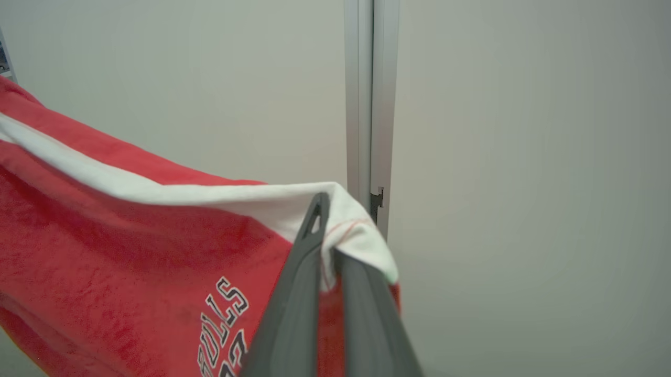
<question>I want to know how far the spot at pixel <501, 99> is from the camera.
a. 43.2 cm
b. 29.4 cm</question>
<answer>b.</answer>
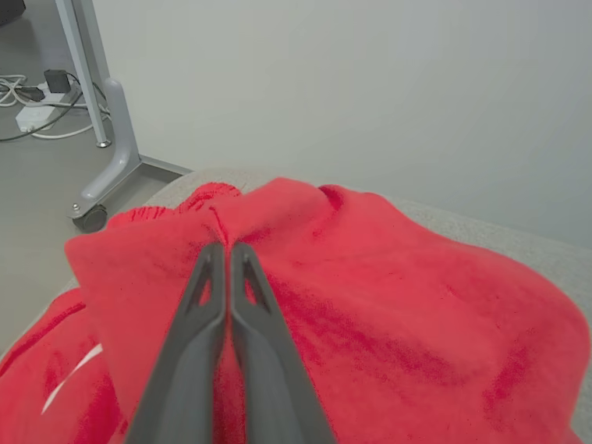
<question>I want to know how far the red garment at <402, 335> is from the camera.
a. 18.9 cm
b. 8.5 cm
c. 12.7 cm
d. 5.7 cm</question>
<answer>c.</answer>
